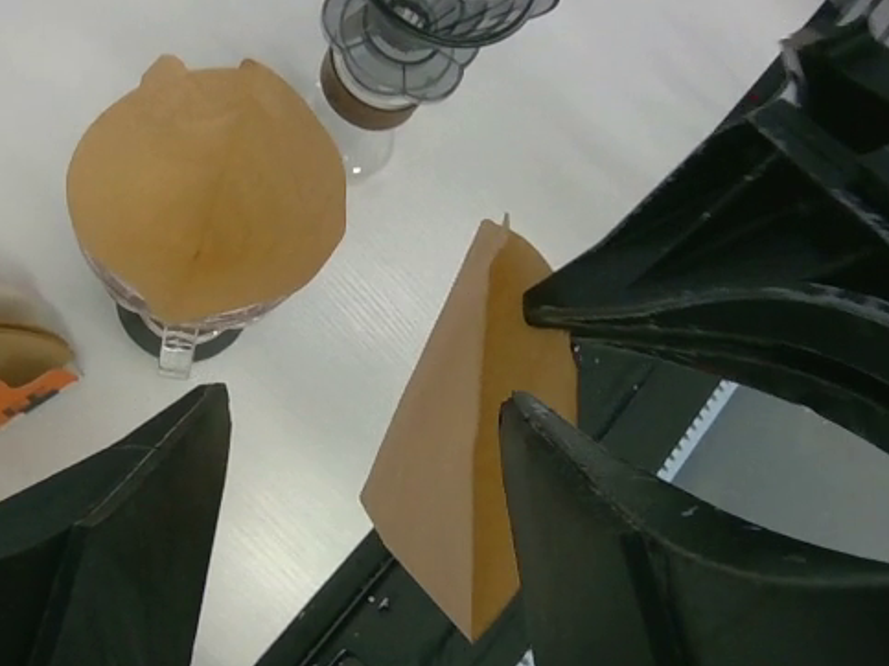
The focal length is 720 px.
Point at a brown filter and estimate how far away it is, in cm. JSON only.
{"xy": [205, 179], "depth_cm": 30.7}
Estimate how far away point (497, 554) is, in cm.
18.0
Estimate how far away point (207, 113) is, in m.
0.301
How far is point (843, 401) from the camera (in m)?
0.157
